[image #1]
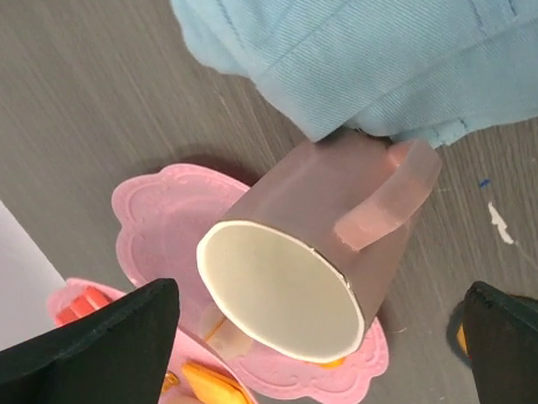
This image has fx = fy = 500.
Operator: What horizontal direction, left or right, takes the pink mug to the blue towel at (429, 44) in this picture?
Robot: right
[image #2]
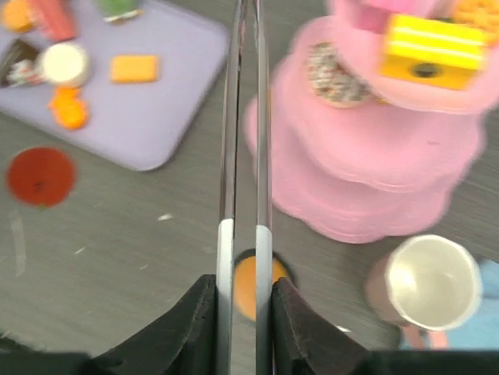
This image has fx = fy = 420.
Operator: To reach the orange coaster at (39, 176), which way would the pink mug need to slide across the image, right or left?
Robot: left
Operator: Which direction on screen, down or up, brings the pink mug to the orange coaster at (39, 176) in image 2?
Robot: up
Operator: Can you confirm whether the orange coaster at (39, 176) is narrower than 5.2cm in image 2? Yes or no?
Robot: no
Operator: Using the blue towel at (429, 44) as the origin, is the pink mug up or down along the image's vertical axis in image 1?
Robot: down
